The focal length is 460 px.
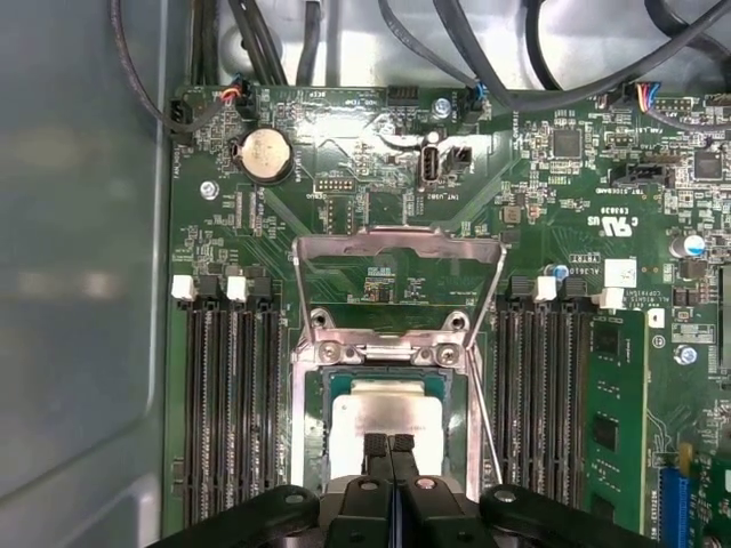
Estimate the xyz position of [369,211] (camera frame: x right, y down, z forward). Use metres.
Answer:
(0.003, -0.027, 0.185)

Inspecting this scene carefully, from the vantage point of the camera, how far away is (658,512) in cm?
18.0

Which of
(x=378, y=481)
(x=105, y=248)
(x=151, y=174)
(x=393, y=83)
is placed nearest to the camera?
(x=378, y=481)

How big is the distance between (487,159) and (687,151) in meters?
0.083

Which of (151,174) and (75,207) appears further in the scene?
(151,174)

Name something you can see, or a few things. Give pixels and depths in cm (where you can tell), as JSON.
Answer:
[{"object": "cpu cover", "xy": [400, 238]}, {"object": "coin battery", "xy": [265, 154], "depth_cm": 17.9}, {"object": "thin wire locking lever", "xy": [483, 413]}]

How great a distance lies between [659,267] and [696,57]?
0.093m

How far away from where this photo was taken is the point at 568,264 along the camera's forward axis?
0.184 meters

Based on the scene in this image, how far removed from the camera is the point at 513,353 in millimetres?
181

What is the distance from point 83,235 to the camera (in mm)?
134

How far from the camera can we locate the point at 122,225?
15.6cm

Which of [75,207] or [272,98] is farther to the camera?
[272,98]

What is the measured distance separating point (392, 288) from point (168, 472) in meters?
0.117

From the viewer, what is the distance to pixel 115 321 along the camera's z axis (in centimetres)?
15.2

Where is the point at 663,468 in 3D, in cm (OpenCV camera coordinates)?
(12.1, 7.7, 18.1)

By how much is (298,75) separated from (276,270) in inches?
3.41

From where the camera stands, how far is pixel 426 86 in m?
0.197

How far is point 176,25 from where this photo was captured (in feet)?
0.621
